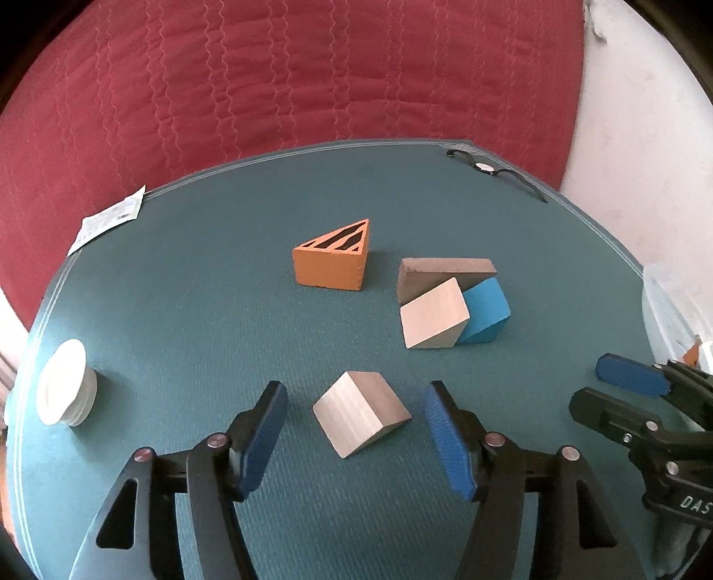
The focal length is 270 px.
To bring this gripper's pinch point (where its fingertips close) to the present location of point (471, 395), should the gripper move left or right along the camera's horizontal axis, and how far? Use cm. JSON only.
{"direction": "right", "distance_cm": 5.9}

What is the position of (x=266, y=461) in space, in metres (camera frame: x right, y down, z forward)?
(-0.032, 0.051, 0.082)

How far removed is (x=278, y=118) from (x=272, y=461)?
471 mm

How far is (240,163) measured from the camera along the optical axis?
0.357m

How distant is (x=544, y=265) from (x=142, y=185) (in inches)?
22.70

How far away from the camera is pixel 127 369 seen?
0.131 meters

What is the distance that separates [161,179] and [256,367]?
0.425 meters

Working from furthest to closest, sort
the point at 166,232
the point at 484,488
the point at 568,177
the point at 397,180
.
1. the point at 568,177
2. the point at 397,180
3. the point at 166,232
4. the point at 484,488

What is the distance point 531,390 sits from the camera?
13.0 cm

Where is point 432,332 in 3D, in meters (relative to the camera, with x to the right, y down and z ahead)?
(0.039, 0.010, 0.141)

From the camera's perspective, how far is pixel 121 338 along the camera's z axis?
0.481ft

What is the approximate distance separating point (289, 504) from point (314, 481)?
0.052ft

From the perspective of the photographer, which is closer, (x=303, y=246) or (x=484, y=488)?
(x=484, y=488)

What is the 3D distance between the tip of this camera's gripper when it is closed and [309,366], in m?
0.028

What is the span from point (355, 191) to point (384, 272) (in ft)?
0.444

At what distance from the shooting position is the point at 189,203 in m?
0.275

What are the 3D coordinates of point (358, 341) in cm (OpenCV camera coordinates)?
(0.0, 1.5, 15.2)

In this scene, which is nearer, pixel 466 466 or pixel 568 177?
pixel 466 466

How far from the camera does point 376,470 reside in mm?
107

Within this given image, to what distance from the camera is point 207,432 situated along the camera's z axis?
11.4cm

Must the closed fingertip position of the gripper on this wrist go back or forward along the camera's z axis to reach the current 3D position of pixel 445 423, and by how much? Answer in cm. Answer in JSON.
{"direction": "back", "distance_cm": 4.2}

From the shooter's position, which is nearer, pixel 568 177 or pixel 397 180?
pixel 397 180

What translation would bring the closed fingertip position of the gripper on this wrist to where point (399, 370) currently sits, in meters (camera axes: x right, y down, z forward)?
(0.022, -0.005, 0.010)

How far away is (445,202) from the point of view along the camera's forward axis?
0.267 m

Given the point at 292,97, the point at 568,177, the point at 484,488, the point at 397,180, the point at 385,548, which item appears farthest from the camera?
the point at 568,177

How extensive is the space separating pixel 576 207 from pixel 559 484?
448mm

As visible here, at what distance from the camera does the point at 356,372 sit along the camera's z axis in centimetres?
12.2
